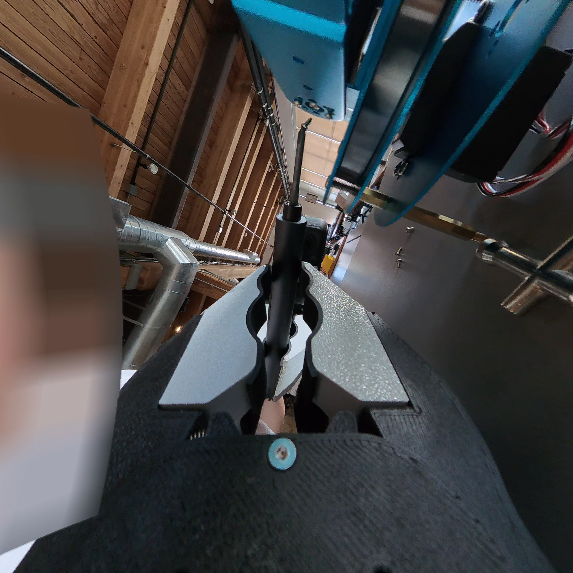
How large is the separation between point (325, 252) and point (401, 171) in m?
4.97

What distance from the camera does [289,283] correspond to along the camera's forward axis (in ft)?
0.45

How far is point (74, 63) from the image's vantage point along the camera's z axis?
1.90 m

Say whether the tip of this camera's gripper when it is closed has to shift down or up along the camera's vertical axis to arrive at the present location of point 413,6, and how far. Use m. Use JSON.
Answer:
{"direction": "up", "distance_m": 0.049}

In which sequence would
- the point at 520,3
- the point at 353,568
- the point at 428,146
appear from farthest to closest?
1. the point at 428,146
2. the point at 520,3
3. the point at 353,568

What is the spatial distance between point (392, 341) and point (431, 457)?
0.113 ft

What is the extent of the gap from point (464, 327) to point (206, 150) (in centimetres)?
481.1

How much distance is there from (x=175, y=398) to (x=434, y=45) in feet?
0.34

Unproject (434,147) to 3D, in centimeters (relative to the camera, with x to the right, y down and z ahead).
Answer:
(4.8, -4.5, 7.7)

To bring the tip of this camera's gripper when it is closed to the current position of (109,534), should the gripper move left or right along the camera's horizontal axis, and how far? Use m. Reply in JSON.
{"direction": "left", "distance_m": 0.028}

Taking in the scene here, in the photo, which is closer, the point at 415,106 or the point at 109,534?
the point at 109,534

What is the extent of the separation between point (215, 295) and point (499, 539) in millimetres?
3671

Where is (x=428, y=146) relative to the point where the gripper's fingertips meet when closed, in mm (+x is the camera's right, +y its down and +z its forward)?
(52, -36, -68)

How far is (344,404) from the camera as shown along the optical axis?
65 millimetres

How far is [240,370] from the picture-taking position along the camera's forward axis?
0.238 ft

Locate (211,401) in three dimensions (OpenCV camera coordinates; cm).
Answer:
(-2.0, 3.1, 6.4)

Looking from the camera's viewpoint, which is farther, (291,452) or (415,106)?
(415,106)

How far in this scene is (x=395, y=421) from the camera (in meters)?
0.06

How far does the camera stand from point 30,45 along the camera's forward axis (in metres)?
1.62

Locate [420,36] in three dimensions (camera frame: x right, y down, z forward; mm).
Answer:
(31, -59, 56)

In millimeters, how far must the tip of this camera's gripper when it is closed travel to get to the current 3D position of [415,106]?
97

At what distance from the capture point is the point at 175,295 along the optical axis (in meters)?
2.82

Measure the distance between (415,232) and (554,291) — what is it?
0.457ft

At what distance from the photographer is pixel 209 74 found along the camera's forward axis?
3128 millimetres

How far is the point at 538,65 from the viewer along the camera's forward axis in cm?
7.9

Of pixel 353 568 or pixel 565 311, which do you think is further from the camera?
pixel 565 311

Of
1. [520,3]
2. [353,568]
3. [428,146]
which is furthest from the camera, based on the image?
[428,146]
